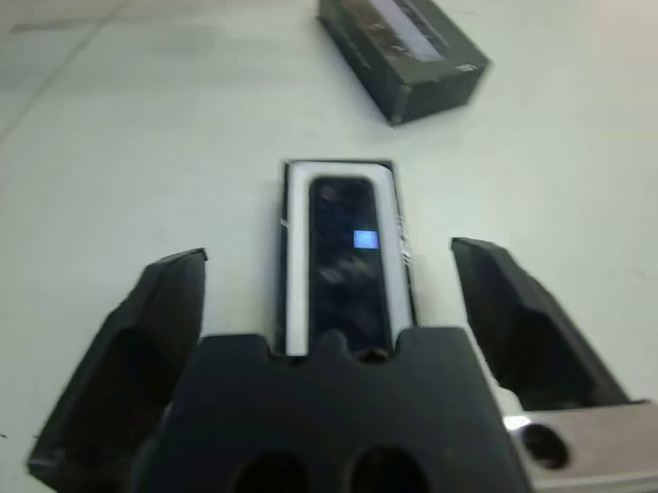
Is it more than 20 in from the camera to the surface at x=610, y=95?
no

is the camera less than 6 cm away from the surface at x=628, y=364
no

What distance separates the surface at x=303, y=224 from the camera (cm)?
12.0 cm

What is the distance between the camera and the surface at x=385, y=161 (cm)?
13.4 cm

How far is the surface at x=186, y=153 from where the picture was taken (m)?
0.157 m

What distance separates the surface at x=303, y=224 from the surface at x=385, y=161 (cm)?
4.7 cm

